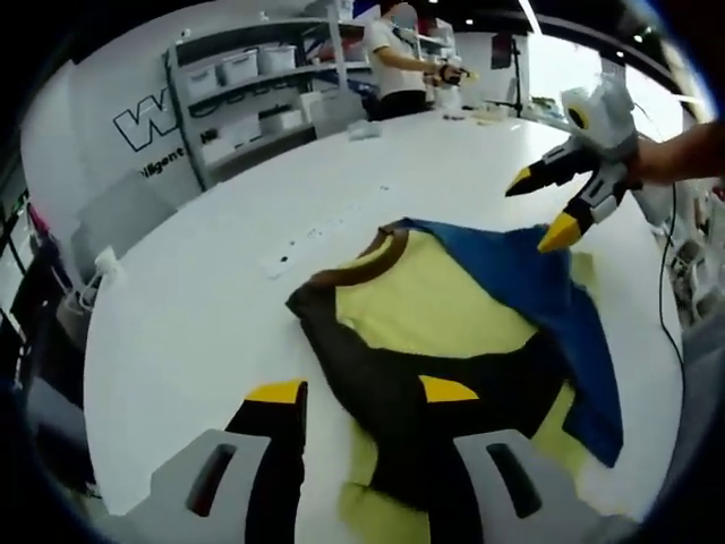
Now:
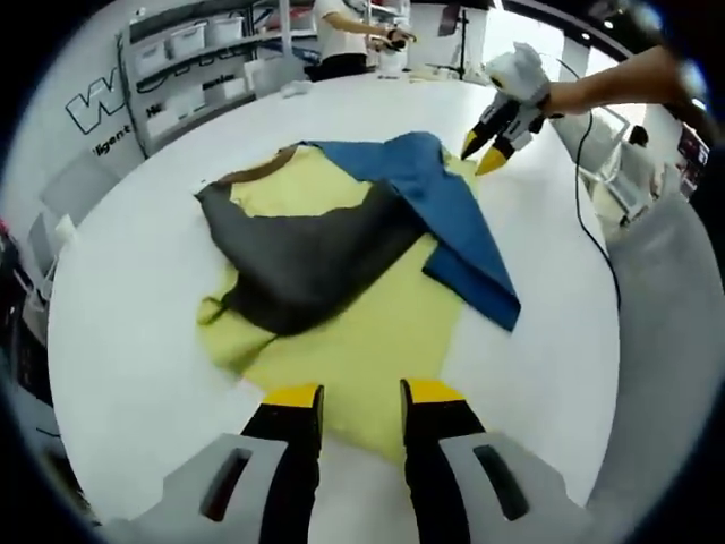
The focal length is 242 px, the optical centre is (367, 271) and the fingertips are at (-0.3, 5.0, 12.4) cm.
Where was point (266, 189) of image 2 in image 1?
[384, 302]
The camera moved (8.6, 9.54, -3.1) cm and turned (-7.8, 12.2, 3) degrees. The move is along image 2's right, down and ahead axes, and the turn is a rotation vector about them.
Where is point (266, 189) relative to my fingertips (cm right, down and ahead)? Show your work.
In image 1: (384, 302)
Lens distortion: too large to triangulate
Depth by eye ≈ 25.8 cm
Right of the camera ≈ -11.9 cm
Down from the camera ≈ -9.7 cm
Offset = (right, down, depth) − fingertips = (-11.9, -9.7, 25.8) − (-0.3, 5.0, 12.4) = (-11.6, -14.7, 13.4) cm
Between the fingers? no
